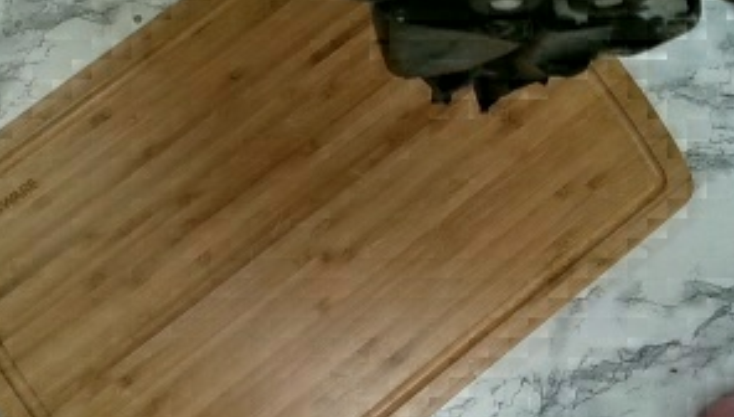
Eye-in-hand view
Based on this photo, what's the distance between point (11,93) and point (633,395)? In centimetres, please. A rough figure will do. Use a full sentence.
The distance separating point (11,93) and point (633,395) is roughly 43 centimetres.
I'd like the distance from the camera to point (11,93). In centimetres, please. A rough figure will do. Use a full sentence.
The estimated depth of point (11,93) from the camera is 48 centimetres.
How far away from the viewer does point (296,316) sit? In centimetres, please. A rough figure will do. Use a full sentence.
Seen from the camera, point (296,316) lies at a depth of 45 centimetres.
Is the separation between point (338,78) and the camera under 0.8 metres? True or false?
True
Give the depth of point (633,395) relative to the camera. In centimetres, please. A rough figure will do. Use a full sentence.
From the viewpoint of this photo, point (633,395) is 46 centimetres away.
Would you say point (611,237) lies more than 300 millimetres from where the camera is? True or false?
True
